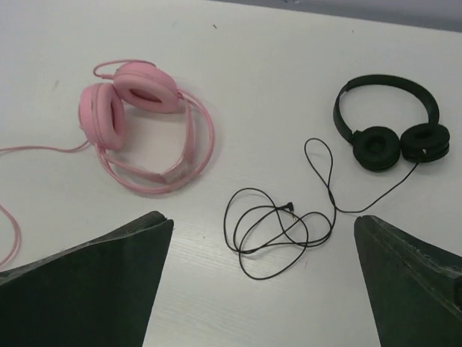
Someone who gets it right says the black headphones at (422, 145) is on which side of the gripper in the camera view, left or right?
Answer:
right
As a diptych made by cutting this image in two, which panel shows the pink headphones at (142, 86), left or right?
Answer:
left
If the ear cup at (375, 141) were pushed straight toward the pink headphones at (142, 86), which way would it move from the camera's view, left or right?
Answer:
left
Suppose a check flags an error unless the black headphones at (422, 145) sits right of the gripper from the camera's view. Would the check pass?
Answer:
yes
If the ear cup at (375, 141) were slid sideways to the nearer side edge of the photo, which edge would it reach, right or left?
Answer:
right
